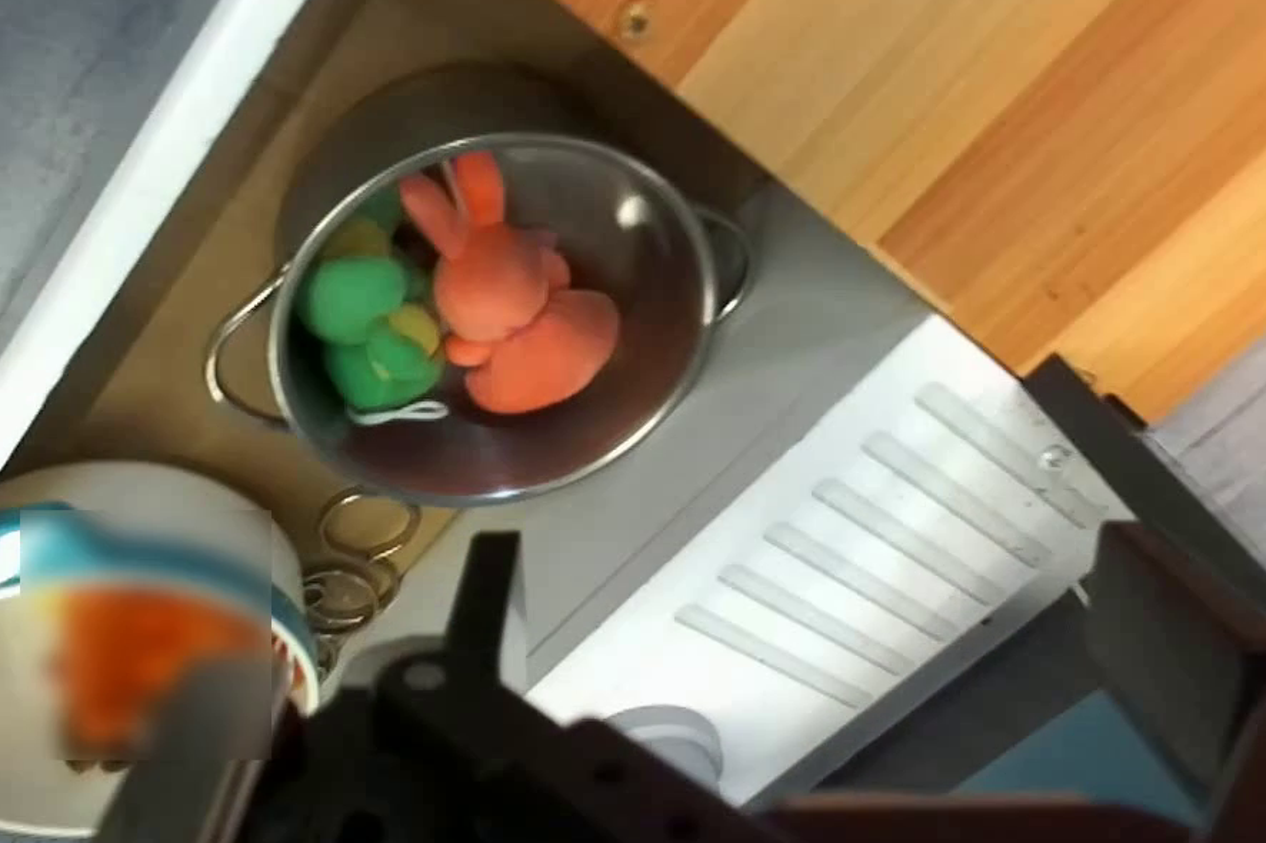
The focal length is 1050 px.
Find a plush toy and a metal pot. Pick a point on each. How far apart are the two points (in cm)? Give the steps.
Plush toy: at (535, 330), depth ≈ 30.7 cm
Metal pot: at (472, 459), depth ≈ 31.6 cm
Gap in the image plane ≈ 4.3 cm
Depth gap = 31.6 - 30.7 = 0.9 cm
Total distance = √(gap in the image plane² + depth gap²) = √(4.3² + 0.9²) = 4.4 cm
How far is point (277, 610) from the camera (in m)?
0.321
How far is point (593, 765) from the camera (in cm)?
9.1
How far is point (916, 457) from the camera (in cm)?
27.4
